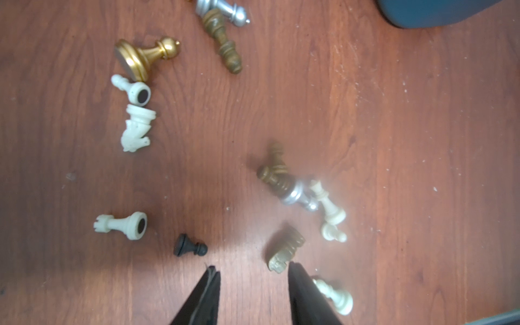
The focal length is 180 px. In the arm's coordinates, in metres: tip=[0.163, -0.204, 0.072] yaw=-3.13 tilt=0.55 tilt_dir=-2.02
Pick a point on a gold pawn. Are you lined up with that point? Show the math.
Gold pawn: at (136, 59)
Going straight down, the gripper lands at: (237, 228)
Error right in the picture ≈ -0.071 m
Error up in the picture ≈ 0.116 m
Picture right, in the arm's axes = (cos(yaw), sin(yaw)) = (cos(-3.13), sin(-3.13)) = (-1.000, -0.012)
Picture up, in the arm's axes = (-sin(yaw), cos(yaw)) = (0.012, -1.000)
Move = error right × picture right + error up × picture up = -0.071 × (-1.000, -0.012) + 0.116 × (0.012, -1.000) = (0.072, -0.115) m
Target = tip + move = (0.163, -0.204) + (0.072, -0.115) = (0.235, -0.319) m
Distance to move = √(0.072² + (-0.115)²) = 0.136 m
Lined up (within 0.02 m)? 0.136 ≥ 0.02, so no
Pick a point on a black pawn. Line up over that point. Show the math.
Black pawn: at (185, 246)
Going straight down, the gripper lands at: (237, 228)
Error right in the picture ≈ -0.041 m
Error up in the picture ≈ -0.007 m
Picture right, in the arm's axes = (cos(yaw), sin(yaw)) = (cos(-3.13), sin(-3.13)) = (-1.000, -0.012)
Picture up, in the arm's axes = (-sin(yaw), cos(yaw)) = (0.012, -1.000)
Move = error right × picture right + error up × picture up = -0.041 × (-1.000, -0.012) + (-0.007) × (0.012, -1.000) = (0.041, 0.007) m
Target = tip + move = (0.163, -0.204) + (0.041, 0.007) = (0.204, -0.197) m
Distance to move = √(0.041² + 0.007²) = 0.042 m
Lined up to begin with (within 0.02 m)? 0.042 ≥ 0.02, so no
